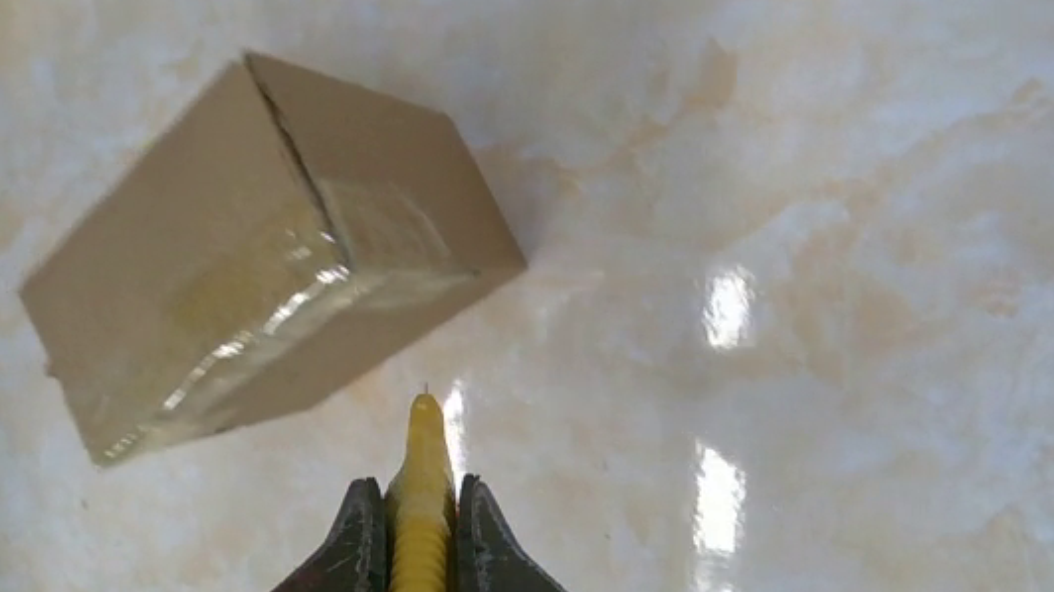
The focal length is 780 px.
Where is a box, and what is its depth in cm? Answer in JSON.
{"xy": [308, 222], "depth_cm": 17.5}
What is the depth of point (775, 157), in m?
0.222
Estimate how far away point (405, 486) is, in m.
0.137
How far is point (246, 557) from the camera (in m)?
0.344
